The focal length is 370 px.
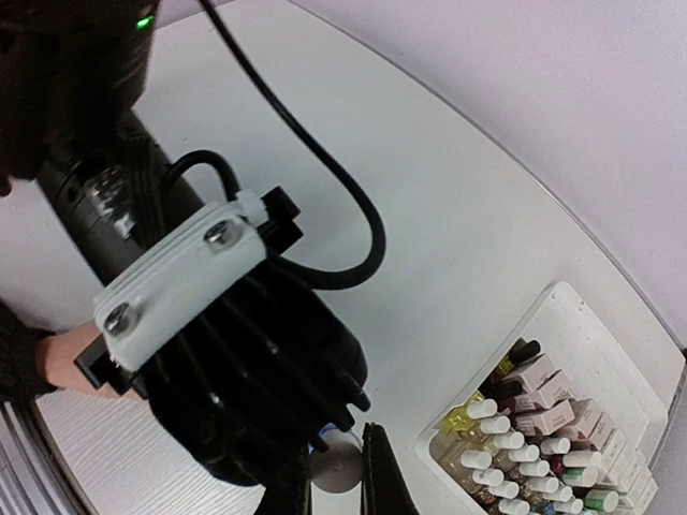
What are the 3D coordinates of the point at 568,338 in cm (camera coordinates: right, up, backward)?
(29.0, -10.0, -39.1)

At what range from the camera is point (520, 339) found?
350 mm

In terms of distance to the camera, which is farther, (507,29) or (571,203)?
(571,203)

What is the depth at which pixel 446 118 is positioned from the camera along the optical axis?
0.533 meters

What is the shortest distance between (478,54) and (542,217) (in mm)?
264

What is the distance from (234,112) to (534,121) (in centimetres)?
44.4

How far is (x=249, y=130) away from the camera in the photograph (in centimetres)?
47.6

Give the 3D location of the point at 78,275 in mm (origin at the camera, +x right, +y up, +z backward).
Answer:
(-299, -19, -358)

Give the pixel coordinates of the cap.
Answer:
(340, 469)

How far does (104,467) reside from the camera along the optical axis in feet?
0.904

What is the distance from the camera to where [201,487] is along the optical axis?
0.934 ft

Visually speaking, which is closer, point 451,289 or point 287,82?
point 451,289

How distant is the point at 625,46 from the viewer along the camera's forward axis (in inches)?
11.68

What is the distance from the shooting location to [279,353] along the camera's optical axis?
54 millimetres

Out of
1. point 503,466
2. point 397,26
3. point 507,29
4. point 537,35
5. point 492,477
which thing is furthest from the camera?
point 397,26

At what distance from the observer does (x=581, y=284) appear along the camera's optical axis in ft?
1.413

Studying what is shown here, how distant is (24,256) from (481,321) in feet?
1.868

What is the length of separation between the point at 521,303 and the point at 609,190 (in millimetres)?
235
